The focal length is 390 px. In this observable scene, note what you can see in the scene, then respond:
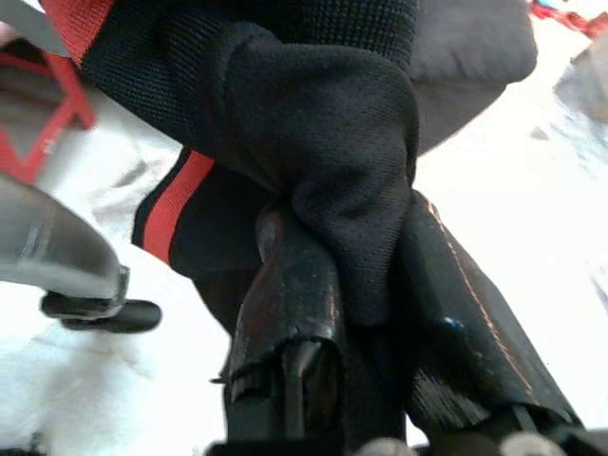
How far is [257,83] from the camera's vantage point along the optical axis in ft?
0.227

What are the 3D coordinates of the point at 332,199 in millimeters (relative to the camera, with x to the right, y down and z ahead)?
(5, -4, 64)

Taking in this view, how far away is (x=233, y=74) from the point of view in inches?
2.86

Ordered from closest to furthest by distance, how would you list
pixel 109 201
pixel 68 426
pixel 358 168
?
pixel 358 168, pixel 68 426, pixel 109 201

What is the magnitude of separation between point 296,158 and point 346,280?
0.073 ft

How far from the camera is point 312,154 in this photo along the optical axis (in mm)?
64

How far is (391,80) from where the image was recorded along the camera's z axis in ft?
0.207

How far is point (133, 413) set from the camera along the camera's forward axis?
705 millimetres

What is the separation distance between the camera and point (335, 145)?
6.2cm

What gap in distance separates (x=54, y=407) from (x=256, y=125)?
82.0 centimetres

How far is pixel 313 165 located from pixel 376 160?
0.010 m

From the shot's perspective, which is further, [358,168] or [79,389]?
[79,389]

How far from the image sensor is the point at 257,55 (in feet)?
0.229

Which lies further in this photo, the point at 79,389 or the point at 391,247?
the point at 79,389

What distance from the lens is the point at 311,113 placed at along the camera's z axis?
63 millimetres

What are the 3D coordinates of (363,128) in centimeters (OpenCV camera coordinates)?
(0.9, -1.5, 6.2)

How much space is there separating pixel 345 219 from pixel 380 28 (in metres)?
0.036

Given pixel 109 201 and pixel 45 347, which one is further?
pixel 109 201

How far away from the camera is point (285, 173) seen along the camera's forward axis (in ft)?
0.231

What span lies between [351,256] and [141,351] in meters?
0.798

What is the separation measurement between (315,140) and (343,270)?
2.2cm

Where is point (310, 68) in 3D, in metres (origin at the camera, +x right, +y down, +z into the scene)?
(0.001, -0.025, 0.063)

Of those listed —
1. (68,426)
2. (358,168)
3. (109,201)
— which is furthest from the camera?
(109,201)
